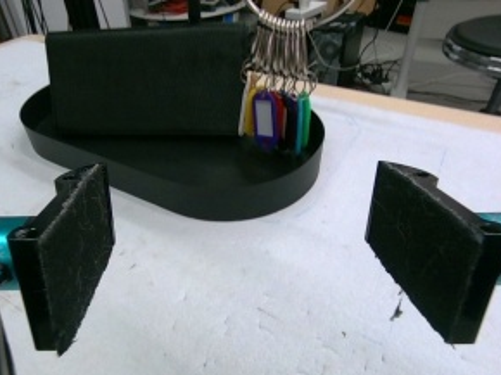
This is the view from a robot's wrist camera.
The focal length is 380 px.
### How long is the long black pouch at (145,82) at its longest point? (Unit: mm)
178 mm

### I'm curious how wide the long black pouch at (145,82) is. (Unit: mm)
90 mm

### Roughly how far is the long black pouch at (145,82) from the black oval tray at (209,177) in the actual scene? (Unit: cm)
10.9 cm

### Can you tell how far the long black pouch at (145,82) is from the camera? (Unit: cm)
33.3 cm

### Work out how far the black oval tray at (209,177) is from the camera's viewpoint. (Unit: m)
0.301 m

